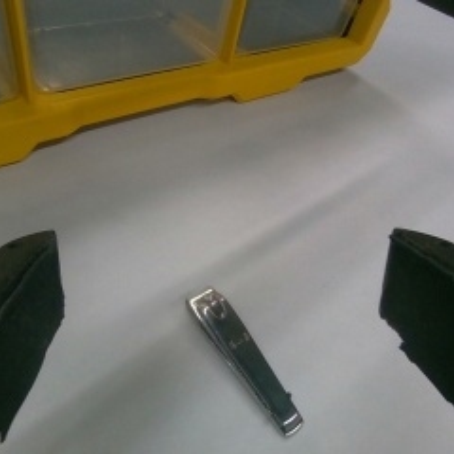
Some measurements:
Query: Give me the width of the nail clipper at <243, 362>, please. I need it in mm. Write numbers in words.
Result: Eleven millimetres
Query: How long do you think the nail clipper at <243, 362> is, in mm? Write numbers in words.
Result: Fifty-nine millimetres
